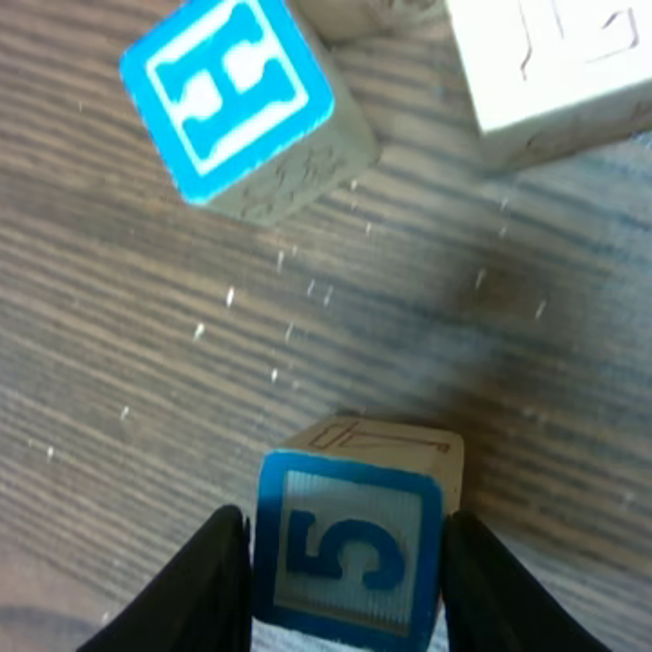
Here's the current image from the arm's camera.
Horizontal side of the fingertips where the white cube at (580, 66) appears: right
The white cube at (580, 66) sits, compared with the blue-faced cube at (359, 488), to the right in the photo.
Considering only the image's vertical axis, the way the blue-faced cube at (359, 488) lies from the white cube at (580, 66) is down.
